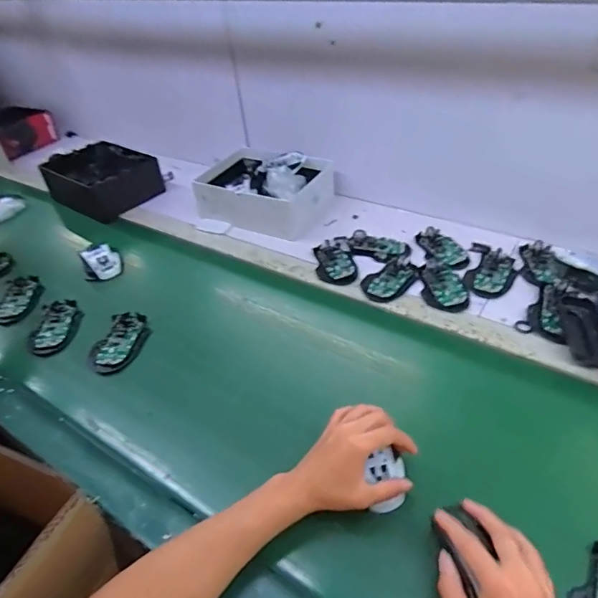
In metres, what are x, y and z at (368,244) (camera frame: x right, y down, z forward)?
(0.128, -0.100, 0.833)

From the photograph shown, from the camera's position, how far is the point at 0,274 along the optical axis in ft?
2.889

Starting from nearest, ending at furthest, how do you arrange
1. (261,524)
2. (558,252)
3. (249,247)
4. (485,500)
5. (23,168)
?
(261,524)
(485,500)
(558,252)
(249,247)
(23,168)

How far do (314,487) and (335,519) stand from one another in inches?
2.98

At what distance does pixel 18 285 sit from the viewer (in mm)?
819

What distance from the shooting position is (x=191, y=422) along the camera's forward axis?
664 mm

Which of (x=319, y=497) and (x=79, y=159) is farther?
(x=79, y=159)

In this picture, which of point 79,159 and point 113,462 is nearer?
point 113,462

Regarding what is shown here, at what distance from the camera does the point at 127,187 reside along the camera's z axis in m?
1.037

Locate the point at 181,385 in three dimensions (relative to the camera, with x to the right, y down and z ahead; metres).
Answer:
(-0.175, 0.128, 0.677)

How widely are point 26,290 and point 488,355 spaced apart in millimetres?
779

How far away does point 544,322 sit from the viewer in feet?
2.155

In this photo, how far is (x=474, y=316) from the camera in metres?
0.700

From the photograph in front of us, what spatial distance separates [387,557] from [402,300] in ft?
1.246

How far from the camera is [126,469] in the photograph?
553mm

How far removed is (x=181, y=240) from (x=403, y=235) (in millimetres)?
435

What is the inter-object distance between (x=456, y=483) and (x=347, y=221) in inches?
21.90

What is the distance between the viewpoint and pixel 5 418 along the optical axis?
0.624 m

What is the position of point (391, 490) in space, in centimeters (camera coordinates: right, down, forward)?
(9.5, 19.8, 47.2)

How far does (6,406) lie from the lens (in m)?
0.642

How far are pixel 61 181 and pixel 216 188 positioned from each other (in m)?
0.385

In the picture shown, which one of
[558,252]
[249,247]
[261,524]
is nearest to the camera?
[261,524]
